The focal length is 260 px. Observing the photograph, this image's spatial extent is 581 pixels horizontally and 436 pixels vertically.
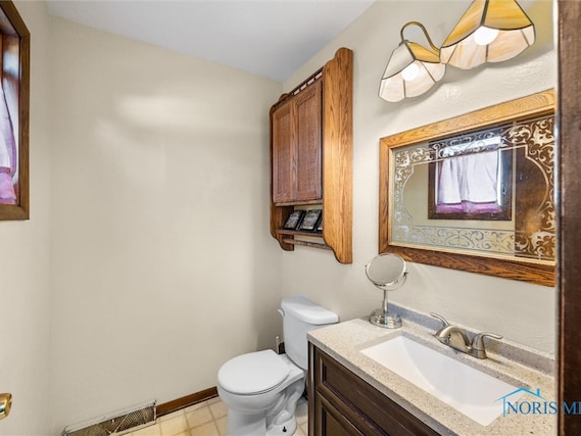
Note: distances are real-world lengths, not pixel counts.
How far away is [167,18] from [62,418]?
7.98 ft

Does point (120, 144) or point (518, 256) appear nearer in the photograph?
point (518, 256)

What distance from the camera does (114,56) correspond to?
64.2 inches

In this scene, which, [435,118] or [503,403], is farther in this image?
[435,118]

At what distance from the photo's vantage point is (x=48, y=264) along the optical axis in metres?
1.42

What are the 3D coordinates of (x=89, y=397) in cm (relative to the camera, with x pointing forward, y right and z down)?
(157, -124, 111)

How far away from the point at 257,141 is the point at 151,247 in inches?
44.8

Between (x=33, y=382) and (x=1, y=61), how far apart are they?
1.42 m

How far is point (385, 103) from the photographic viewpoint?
53.9 inches

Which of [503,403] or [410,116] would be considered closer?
[503,403]

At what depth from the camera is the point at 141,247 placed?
1.71 m

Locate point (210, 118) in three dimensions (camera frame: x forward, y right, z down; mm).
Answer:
(1937, -601, -741)

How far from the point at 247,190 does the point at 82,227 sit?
3.62 feet

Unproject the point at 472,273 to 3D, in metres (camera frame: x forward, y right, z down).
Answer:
(1.04, 0.71, 0.22)

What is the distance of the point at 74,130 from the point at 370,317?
197cm

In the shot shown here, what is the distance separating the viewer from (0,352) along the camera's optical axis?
85cm

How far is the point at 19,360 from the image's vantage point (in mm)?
1016

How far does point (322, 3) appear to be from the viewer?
143cm

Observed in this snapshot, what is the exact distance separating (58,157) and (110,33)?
2.83ft

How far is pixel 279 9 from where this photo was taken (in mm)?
1466

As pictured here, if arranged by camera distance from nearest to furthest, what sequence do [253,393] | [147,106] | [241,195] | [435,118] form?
[435,118] → [253,393] → [147,106] → [241,195]

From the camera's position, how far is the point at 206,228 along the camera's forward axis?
1.93 metres

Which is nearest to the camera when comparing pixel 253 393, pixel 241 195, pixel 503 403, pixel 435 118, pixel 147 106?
pixel 503 403
